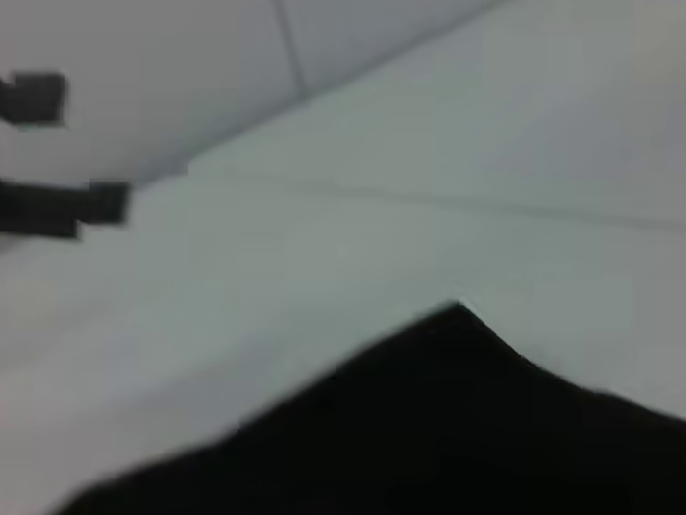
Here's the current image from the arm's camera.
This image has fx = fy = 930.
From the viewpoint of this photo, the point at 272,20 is 0.946 m away.
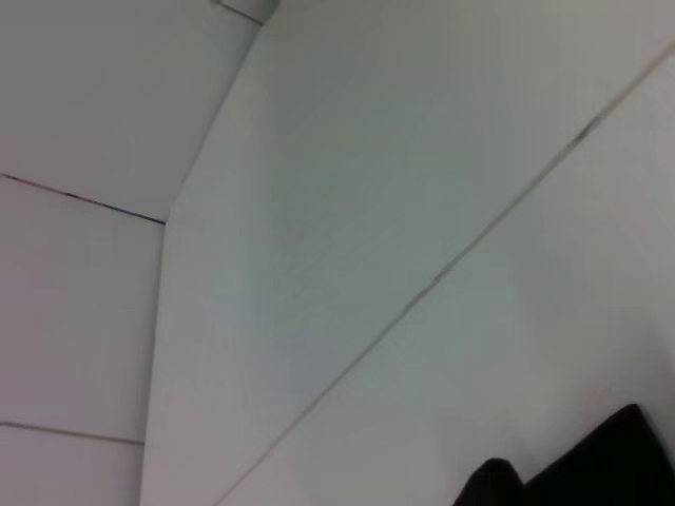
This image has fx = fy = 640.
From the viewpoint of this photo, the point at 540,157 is 0.321 m away.
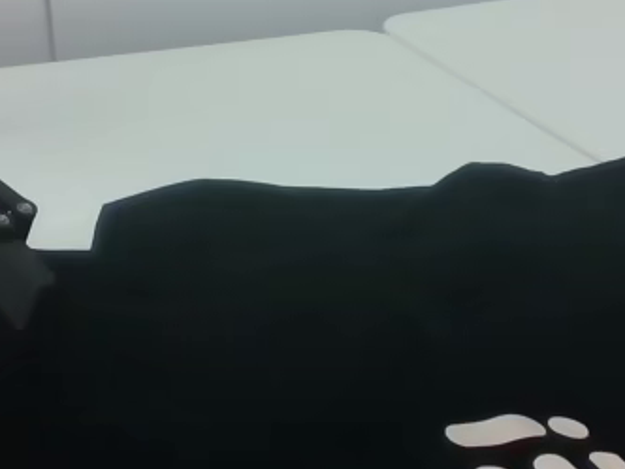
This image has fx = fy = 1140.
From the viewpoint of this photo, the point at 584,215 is 0.539 m away.
